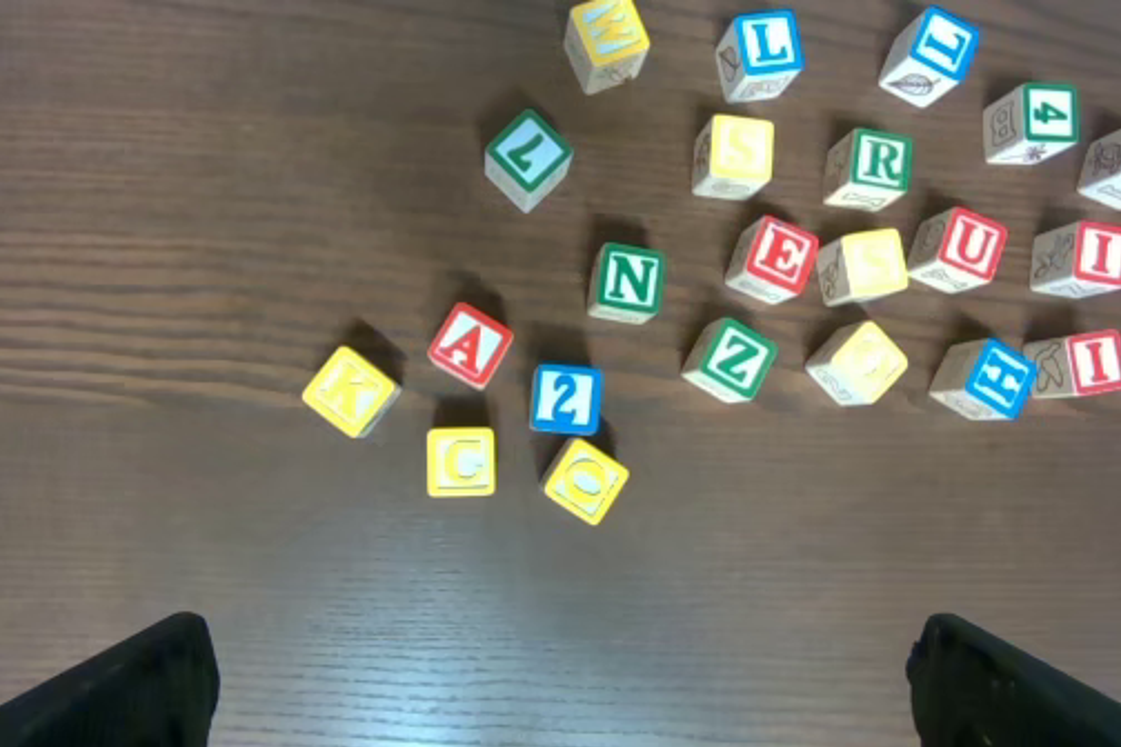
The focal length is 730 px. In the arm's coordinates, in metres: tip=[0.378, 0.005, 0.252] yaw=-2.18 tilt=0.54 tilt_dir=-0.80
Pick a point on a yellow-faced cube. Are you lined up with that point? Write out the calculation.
Yellow-faced cube: pixel (583, 481)
Going straight down, the gripper lands at: (490, 509)
Offset right in the picture ≈ 0.040 m
Offset up in the picture ≈ 0.016 m
Picture right, in the arm's axes = (cos(yaw), sin(yaw)) = (cos(-2.18), sin(-2.18)) = (-0.572, -0.820)
Picture up, in the arm's axes = (-sin(yaw), cos(yaw)) = (0.820, -0.572)
Move = offset right × picture right + offset up × picture up = 0.040 × (-0.572, -0.820) + 0.016 × (0.820, -0.572) = (-0.010, -0.042) m
New position = tip + move = (0.378, 0.005) + (-0.010, -0.042) = (0.368, -0.037) m
Length of the move = √((-0.010)² + (-0.042)²) = 0.043 m
Lined up (within 0.02 m)? 0.043 ≥ 0.02, so no
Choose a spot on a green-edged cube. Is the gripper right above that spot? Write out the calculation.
Green-edged cube: pixel (732, 356)
Going straight down, the gripper lands at: (490, 509)
Offset right in the picture ≈ 0.109 m
Offset up in the picture ≈ 0.074 m
Picture right, in the arm's axes = (cos(yaw), sin(yaw)) = (cos(-2.18), sin(-2.18)) = (-0.572, -0.820)
Picture up, in the arm's axes = (-sin(yaw), cos(yaw)) = (0.820, -0.572)
Move = offset right × picture right + offset up × picture up = 0.109 × (-0.572, -0.820) + 0.074 × (0.820, -0.572) = (-0.002, -0.132) m
New position = tip + move = (0.378, 0.005) + (-0.002, -0.132) = (0.376, -0.127) m
Length of the move = √((-0.002)² + (-0.132)²) = 0.132 m
Lined up (within 0.02 m)? 0.132 ≥ 0.02, so no
